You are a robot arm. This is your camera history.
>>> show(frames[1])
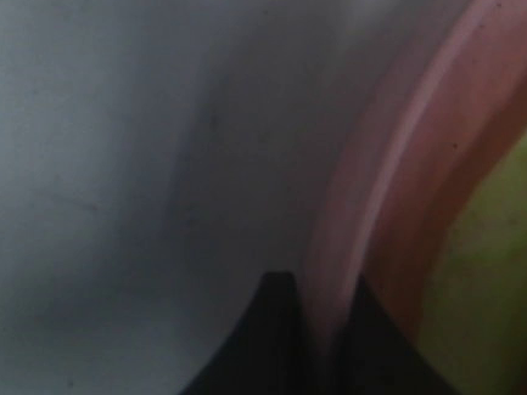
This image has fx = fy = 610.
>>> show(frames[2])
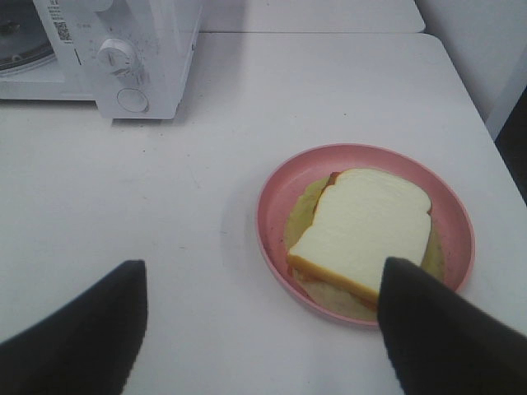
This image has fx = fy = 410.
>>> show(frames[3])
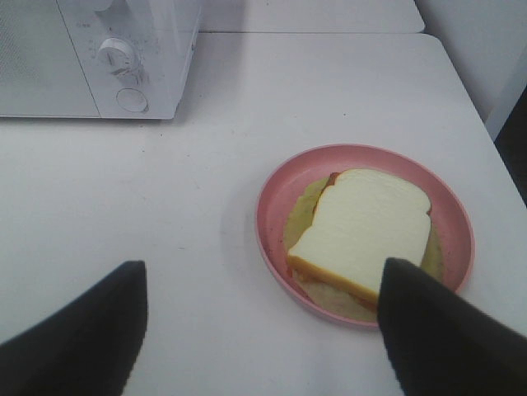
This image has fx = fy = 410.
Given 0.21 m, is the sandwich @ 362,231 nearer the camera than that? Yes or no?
No
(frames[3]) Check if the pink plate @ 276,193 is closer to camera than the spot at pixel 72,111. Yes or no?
Yes
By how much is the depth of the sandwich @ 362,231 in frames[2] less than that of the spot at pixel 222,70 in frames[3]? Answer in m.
0.255
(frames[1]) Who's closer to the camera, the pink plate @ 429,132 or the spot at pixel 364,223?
spot at pixel 364,223
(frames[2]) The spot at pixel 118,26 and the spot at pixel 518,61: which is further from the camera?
spot at pixel 518,61
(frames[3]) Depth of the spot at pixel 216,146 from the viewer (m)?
0.512
